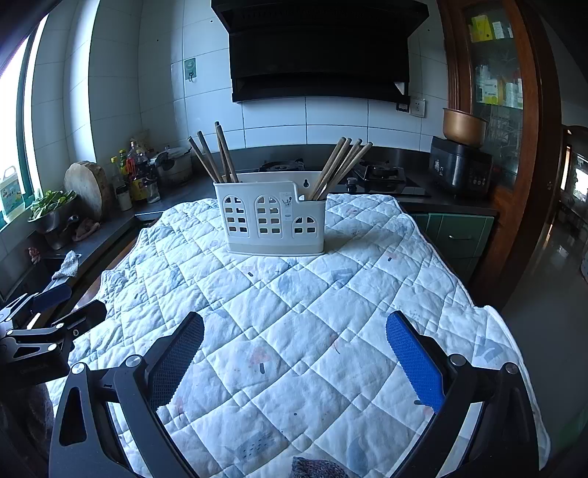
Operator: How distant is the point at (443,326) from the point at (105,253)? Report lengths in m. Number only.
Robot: 0.924
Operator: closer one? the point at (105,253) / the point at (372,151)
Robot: point at (105,253)
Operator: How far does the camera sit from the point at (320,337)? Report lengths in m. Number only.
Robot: 0.268
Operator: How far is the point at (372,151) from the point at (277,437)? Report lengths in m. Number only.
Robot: 1.233
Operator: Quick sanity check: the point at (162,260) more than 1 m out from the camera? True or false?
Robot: False
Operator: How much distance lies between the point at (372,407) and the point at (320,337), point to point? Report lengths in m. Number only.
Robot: 0.111
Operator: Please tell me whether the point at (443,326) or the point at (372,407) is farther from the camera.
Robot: point at (443,326)
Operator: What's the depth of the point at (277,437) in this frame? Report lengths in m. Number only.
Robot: 0.163
